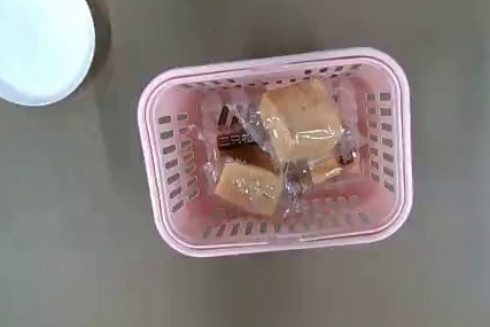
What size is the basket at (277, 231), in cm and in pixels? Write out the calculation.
Actual span ≈ 27.7 cm
Edges: (146, 169), (411, 140)
Span in pixels = √((411 − 146)² + (169 − 140)²) = 267 px
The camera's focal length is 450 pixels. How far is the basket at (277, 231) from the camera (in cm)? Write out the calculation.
Distance = focal length × actual span / span in pixels = 450 × 27.7 / 267 = 46.7 cm
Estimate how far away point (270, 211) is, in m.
0.510
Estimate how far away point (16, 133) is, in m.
0.623
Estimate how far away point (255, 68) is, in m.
0.444
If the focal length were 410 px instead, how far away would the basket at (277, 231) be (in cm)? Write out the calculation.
Distance = focal length × actual span / span in pixels = 410 × 27.7 / 267 = 42.5 cm
